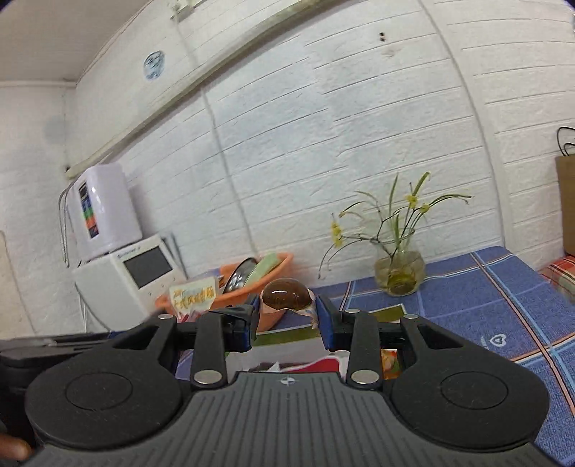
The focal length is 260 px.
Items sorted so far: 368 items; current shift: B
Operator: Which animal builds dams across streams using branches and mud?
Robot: Beavers build dams across streams with branches and mud.
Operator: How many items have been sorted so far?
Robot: 368 items have been sorted so far.
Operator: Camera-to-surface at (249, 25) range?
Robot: ~59.2 cm
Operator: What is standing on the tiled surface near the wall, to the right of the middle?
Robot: A glass vase of yellow flowers
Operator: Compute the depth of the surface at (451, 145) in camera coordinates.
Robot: ~51.4 cm
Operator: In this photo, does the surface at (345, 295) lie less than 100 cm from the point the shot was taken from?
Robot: Yes
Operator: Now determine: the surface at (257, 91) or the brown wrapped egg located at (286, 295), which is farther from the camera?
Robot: The surface at (257, 91)
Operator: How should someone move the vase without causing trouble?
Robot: Hold the glass firmly with both hands and keep it upright so it doesn't tip or break.
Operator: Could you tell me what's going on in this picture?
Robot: A black gripper holds a small shiny brown object above a white box of items, with a blue tiled worktop and a white brick wall behind.
